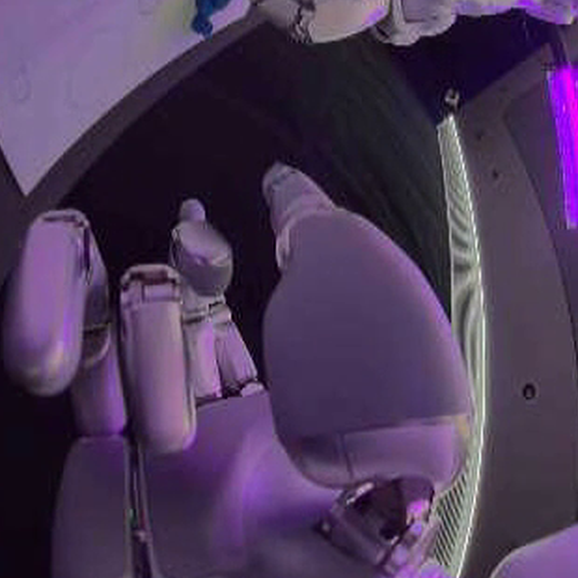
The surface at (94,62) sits 4.7 inches from the camera.
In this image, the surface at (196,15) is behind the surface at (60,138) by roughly 2.4 inches.
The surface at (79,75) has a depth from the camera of 4.4 inches.
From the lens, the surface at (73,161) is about 7.7 inches away.
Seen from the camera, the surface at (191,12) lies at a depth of 7.3 inches.
